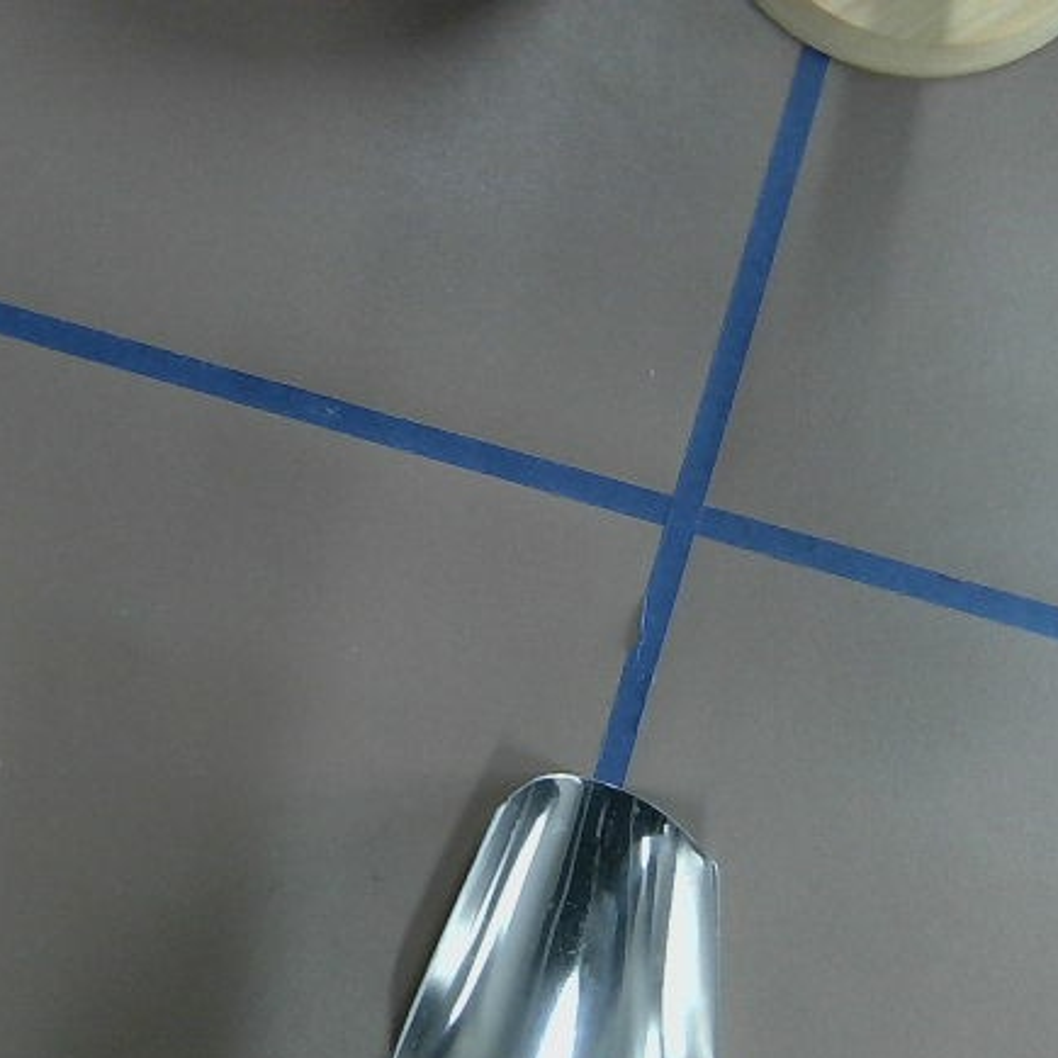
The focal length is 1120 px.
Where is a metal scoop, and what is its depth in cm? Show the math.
Location: (555, 1044)
Opposite edges: (426, 971), (716, 971)
Apparent size = 716 - 426 = 290 px
True size ≈ 8.8 cm
Depth = focal length · true size / apparent size = 1120 · 8.8 / 290 = 34.0 cm
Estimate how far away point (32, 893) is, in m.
0.351
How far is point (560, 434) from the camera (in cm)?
35.9
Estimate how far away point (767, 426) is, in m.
0.360
